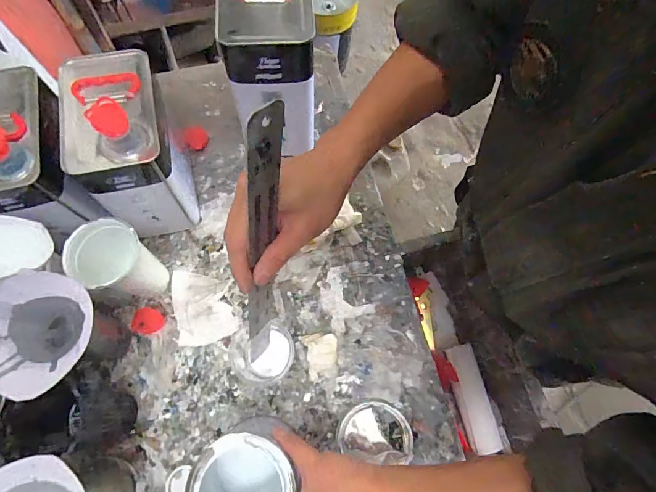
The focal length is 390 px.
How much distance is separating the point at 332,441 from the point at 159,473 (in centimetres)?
22.5

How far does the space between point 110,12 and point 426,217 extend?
1.195 metres

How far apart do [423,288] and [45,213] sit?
624mm

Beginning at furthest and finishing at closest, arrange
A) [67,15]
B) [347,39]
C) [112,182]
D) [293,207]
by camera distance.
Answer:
[347,39], [67,15], [112,182], [293,207]

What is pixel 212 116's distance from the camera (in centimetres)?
69.7

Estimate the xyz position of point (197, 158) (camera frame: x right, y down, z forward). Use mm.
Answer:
(-220, -148, 658)

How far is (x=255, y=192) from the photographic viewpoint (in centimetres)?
26.2

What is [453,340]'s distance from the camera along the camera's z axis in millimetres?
759

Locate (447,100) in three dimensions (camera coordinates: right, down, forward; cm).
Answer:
(11.9, -14.6, 38.9)

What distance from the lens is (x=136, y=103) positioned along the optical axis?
48.0 centimetres

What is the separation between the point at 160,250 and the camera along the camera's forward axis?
23.56 inches

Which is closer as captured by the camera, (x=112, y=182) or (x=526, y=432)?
(x=112, y=182)

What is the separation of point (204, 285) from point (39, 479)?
277 millimetres

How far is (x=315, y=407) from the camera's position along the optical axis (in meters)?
0.526

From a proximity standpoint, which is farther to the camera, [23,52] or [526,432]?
[526,432]

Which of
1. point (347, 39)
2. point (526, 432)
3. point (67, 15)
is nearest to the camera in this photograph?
point (526, 432)

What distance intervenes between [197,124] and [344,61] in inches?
48.44

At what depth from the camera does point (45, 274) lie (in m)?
0.401

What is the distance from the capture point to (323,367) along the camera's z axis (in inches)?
19.84

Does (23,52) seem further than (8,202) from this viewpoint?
Yes

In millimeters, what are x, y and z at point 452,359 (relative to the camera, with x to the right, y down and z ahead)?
(241, 221, 754)

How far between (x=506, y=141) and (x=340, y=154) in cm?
17.8

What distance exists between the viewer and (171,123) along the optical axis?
66.3cm
